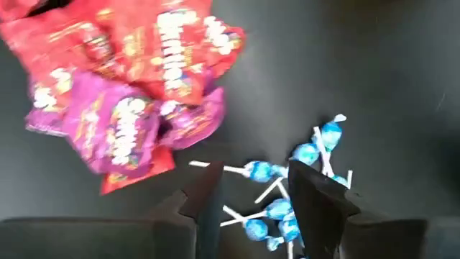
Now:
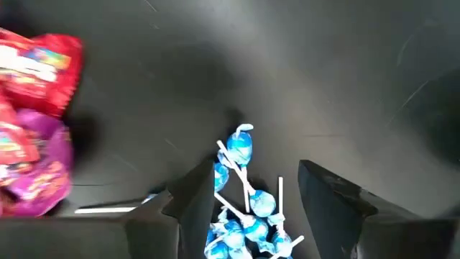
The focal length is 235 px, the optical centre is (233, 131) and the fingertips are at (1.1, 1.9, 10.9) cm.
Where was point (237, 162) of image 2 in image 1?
[326, 146]
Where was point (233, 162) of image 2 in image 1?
[322, 146]
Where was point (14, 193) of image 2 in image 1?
[174, 126]
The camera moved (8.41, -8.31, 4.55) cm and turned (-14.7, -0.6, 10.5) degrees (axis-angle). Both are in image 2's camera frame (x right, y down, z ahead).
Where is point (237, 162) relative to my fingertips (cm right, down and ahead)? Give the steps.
In image 1: (326, 146)
Lens distortion: small
Without the rotation = (326, 146) rotated by (14.7, 0.6, -10.5) degrees = (327, 67)
Disparity in y = 67 - 162 = -95 px
Pixels from centre = 67 - 131 = -64 px
Depth = (focal length × move down - pixels from centre × move ahead) / disparity = (235 × (-8.31) - (-64) × 4.55) / (-95) = (-1952.85 - (-291.2)) / (-95) = -1661.65 / (-95) = 17.5 cm
Right of the camera = (x - centre x) × depth / focal length = (237 - 233) × 17.5 / 235 = 0.3 cm
Down from the camera = (y - centre y) × depth / focal length = (162 - 131) × 17.5 / 235 = 2.3 cm
From the fingertips = (right, down, depth) - fingertips = (0.3, 2.3, 17.5) - (1.1, 1.9, 10.9) = (-0.8, 0.4, 6.6) cm
Is that point where the fingertips would close? no
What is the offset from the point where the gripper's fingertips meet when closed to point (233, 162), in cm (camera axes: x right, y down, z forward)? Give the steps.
In image 1: (322, 146)
Lens distortion: small
Without the rotation = (322, 146) rotated by (14.7, 0.6, -10.5) degrees = (323, 68)
Disparity in y = 68 - 162 = -94 px
Pixels from centre = 68 - 131 = -63 px
Depth = (focal length × move down - pixels from centre × move ahead) / disparity = (235 × (-8.31) - (-63) × 4.55) / (-94) = (-1952.85 - (-286.65)) / (-94) = -1666.2 / (-94) = 17.7 cm
Right of the camera = (x - centre x) × depth / focal length = (233 - 233) × 17.7 / 235 = 0.0 cm
Down from the camera = (y - centre y) × depth / focal length = (162 - 131) × 17.7 / 235 = 2.3 cm
From the fingertips = (right, down, depth) - fingertips = (0.0, 2.3, 17.7) - (1.1, 1.9, 10.9) = (-1.1, 0.4, 6.8) cm
Is that point where the fingertips would close? no
